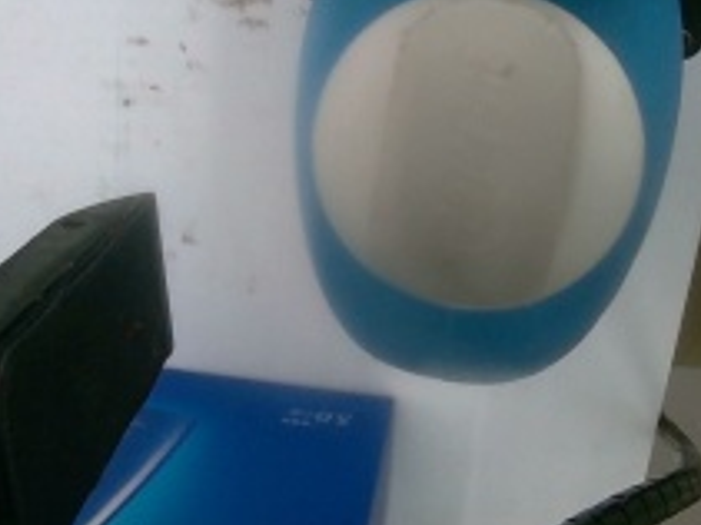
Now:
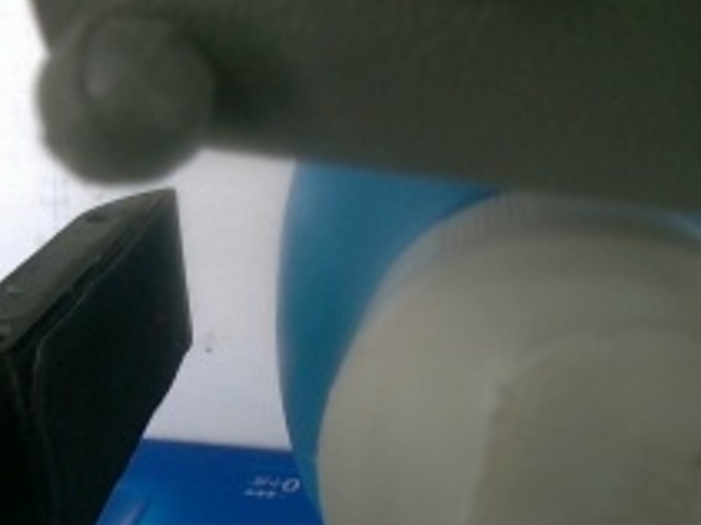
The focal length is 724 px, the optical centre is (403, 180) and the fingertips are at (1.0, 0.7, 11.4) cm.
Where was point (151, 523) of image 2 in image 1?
[195, 442]
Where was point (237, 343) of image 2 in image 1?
[276, 282]
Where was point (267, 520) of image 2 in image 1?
[303, 446]
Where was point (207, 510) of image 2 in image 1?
[246, 433]
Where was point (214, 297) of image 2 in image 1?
[257, 240]
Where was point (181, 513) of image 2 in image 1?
[222, 436]
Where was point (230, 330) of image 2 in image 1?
[269, 270]
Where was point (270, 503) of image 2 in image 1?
[306, 431]
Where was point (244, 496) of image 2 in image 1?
[280, 424]
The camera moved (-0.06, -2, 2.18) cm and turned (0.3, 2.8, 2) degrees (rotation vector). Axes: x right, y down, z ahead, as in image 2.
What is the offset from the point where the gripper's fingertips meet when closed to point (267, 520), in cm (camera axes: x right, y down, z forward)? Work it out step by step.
In image 1: (303, 446)
Lens distortion: small
Corrected for the turn = (303, 446) rotated by (-0.3, -2.8, -2) degrees = (276, 456)
Parallax in y = 456 - 520 = -64 px
Pixels from centre = 456 - 180 = 276 px
Depth = (focal length * move down - pixels from centre * move ahead) / parallax = (724 * (-2) - 276 * 2.18) / (-64) = (-1448 - 601.68) / (-64) = -2049.68 / (-64) = 32.0 cm
Right of the camera = (x - centre x) * depth / focal length = (267 - 403) * 32.0 / 724 = -6.0 cm
Down from the camera = (y - centre y) * depth / focal length = (520 - 180) * 32.0 / 724 = 15.0 cm
Offset = (right, down, depth) - fingertips = (-6.0, 15.0, 32.0) - (1.0, 0.7, 11.4) = (-7.0, 14.3, 20.6) cm
Would closing now pinch that exact spot? no
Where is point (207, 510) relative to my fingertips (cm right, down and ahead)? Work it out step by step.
In image 1: (246, 433)
Lens distortion: small
Corrected for the turn = (246, 433) rotated by (-0.3, -2.8, -2) degrees = (217, 446)
Parallax in y = 446 - 510 = -64 px
Pixels from centre = 446 - 180 = 266 px
Depth = (focal length * move down - pixels from centre * move ahead) / parallax = (724 * (-2) - 266 * 2.18) / (-64) = (-1448 - 579.88) / (-64) = -2027.88 / (-64) = 31.7 cm
Right of the camera = (x - centre x) * depth / focal length = (207 - 403) * 31.7 / 724 = -8.6 cm
Down from the camera = (y - centre y) * depth / focal length = (510 - 180) * 31.7 / 724 = 14.4 cm
Offset = (right, down, depth) - fingertips = (-8.6, 14.4, 31.7) - (1.0, 0.7, 11.4) = (-9.6, 13.7, 20.3) cm
Would closing now pinch that exact spot? no
